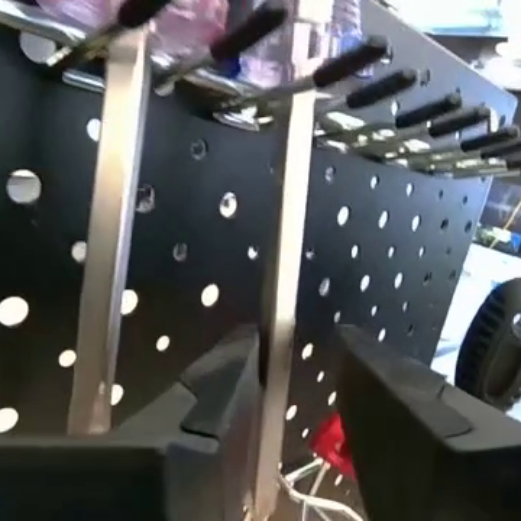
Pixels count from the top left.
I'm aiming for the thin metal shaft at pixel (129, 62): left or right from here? Left.
